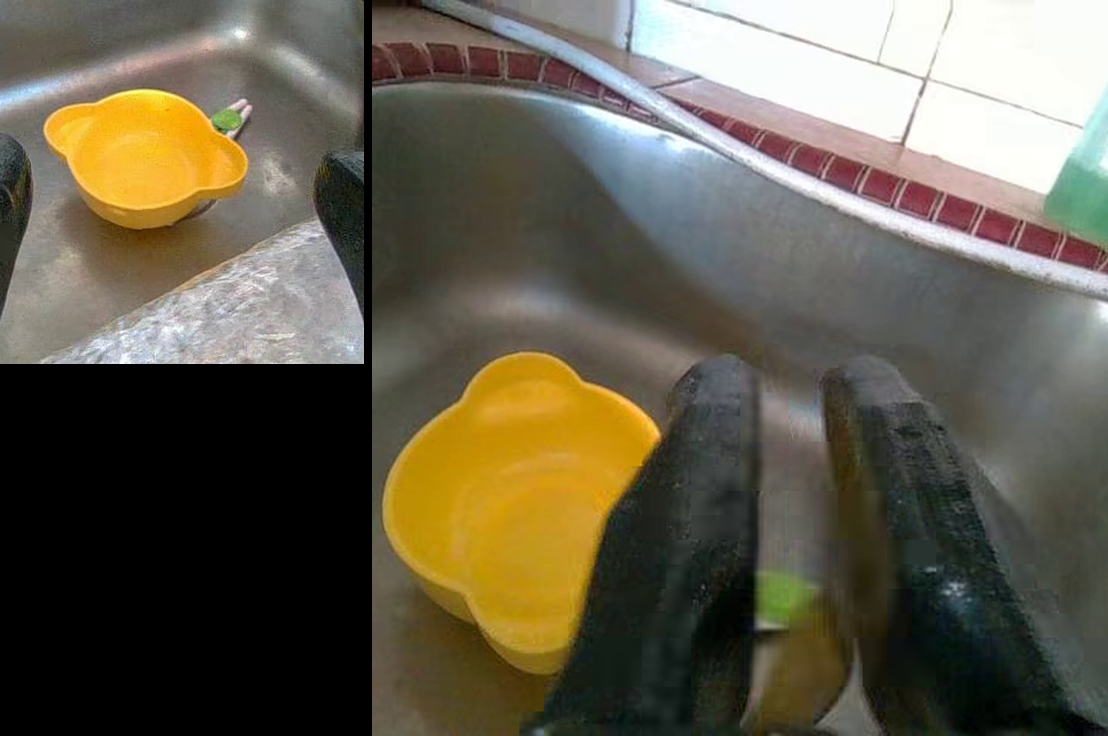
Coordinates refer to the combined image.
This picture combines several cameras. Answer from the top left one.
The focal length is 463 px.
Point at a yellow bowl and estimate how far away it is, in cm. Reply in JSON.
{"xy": [146, 155], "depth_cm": 34.2}
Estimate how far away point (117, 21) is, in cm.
42.6
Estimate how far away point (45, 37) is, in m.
0.400
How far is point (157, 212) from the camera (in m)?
0.307
